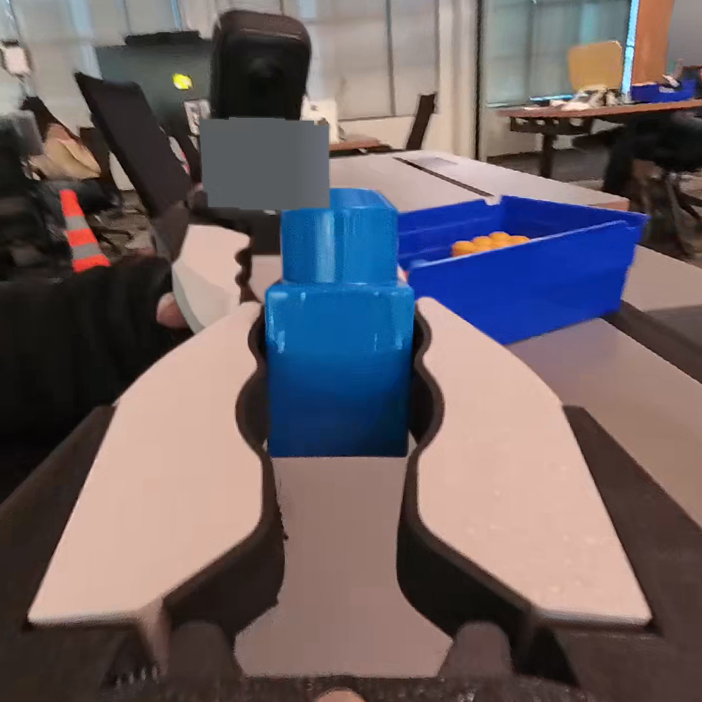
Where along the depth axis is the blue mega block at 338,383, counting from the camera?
The camera is 117 millimetres from the blue mega block at 338,383.
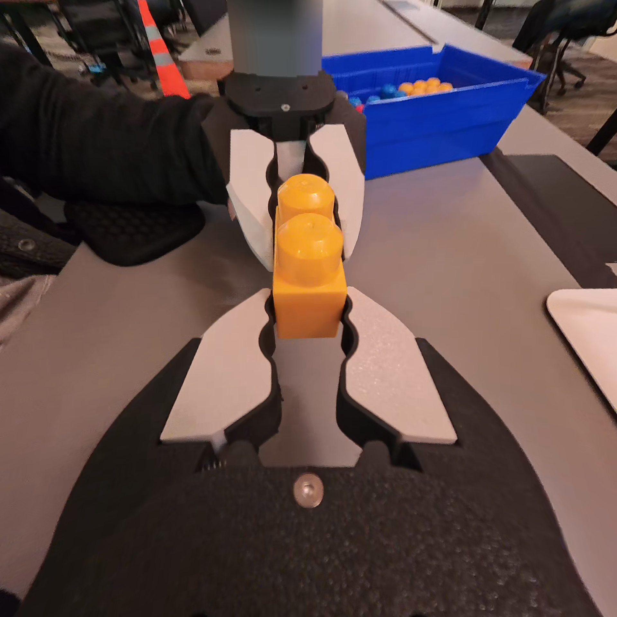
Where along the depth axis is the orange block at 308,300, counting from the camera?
The camera is 109 millimetres from the orange block at 308,300.
